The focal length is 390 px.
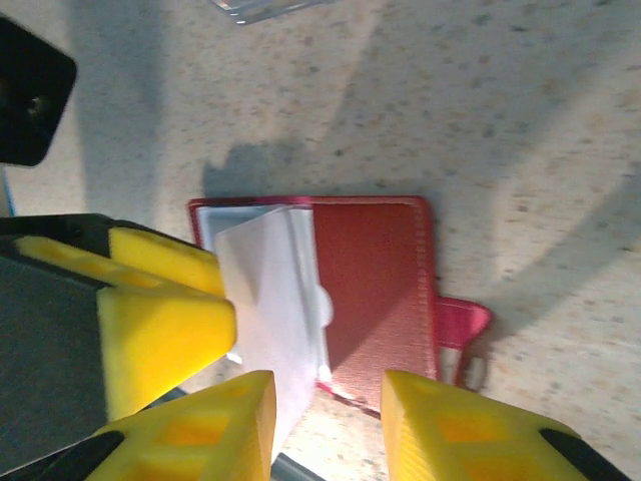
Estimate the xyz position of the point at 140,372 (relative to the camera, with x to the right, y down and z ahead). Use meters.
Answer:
(-0.045, 0.032, 0.097)

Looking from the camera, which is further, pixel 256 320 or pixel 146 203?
pixel 146 203

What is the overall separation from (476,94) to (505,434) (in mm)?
106

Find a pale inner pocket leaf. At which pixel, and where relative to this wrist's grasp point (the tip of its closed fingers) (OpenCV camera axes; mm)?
(269, 301), offset (-24, -11, 74)

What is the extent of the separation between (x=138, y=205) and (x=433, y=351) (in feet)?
0.796

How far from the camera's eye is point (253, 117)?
0.644 ft

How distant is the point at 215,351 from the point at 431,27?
12.6 cm

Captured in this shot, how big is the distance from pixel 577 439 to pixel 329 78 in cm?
14.7

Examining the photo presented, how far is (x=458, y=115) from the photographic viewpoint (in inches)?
5.27

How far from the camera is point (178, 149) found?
0.245m

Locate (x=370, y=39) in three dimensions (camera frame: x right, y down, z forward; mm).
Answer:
(18, -77, 147)

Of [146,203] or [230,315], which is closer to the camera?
[230,315]

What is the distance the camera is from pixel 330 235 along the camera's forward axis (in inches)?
6.94

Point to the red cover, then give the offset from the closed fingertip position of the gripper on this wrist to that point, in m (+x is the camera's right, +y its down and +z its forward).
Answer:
(373,280), offset (0.020, -0.020, 0.072)

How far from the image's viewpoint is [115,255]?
0.155 meters

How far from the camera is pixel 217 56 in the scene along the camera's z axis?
0.203 m

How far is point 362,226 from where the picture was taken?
163 millimetres

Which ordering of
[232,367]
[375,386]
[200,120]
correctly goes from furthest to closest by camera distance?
[232,367], [200,120], [375,386]

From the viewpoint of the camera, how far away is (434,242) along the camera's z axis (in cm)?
15.1
